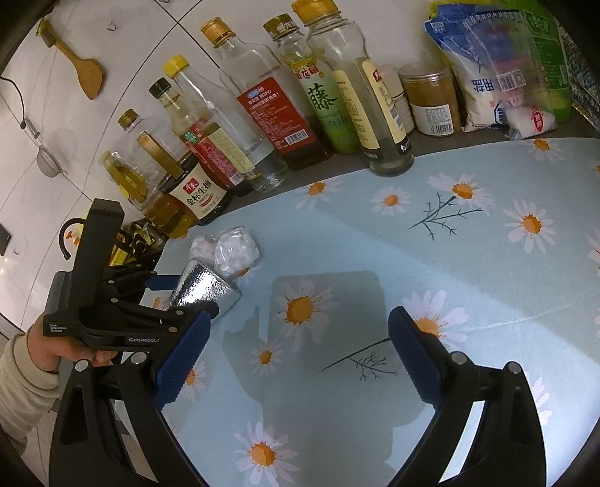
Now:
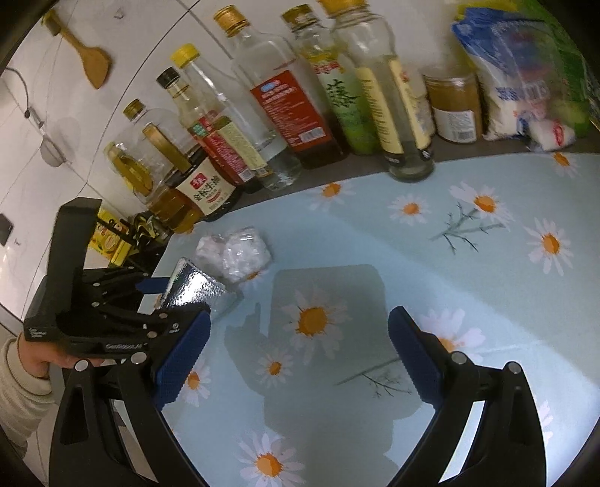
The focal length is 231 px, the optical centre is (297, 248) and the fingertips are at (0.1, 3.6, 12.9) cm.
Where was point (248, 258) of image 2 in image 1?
[238, 255]
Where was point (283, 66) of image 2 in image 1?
[267, 73]
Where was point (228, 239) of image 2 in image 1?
[220, 237]
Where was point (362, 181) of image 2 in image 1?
[345, 178]
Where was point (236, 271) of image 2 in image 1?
[227, 267]
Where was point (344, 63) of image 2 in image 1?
[322, 68]
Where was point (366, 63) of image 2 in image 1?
[341, 66]
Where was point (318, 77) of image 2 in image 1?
[300, 82]
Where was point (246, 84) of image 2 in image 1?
[233, 92]
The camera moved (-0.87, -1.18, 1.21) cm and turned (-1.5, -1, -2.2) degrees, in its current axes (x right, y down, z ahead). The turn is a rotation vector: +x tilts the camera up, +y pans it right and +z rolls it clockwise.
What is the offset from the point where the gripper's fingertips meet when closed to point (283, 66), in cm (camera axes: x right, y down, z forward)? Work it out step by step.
Same point in image 1: (267, 73)
Lens distortion: too large to triangulate
Depth ≈ 19.9 cm
Right of the camera ≈ -1.6 cm
Down from the camera ≈ -20.6 cm
From the fingertips = (right, down, depth) - fingertips = (-1.6, -20.6, 19.9) - (0.1, 3.6, 12.9) = (-1.7, -24.2, 7.0) cm
Between the fingers? no
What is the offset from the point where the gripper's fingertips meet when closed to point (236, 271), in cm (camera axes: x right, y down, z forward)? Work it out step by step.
Same point in image 1: (227, 267)
Lens distortion: small
Without the rotation = (227, 267) rotated by (1.5, 1, 2.2) degrees = (231, 258)
Parallax in y = 258 - 271 = -13 px
Pixels from centre = 258 - 248 = 10 px
Depth = (focal length * move down - pixels from centre * move ahead) / parallax = (231 * (-1.18) - 10 * 1.21) / (-13) = (-272.58 - 12.1) / (-13) = -284.68 / (-13) = 21.9 cm
Right of the camera = (x - centre x) * depth / focal length = (236 - 297) * 21.9 / 231 = -5.8 cm
Down from the camera = (y - centre y) * depth / focal length = (271 - 248) * 21.9 / 231 = 2.2 cm
From the fingertips = (right, down, depth) - fingertips = (-5.8, 2.2, 21.9) - (0.1, 3.6, 12.9) = (-5.9, -1.4, 9.0) cm
Between the fingers? no
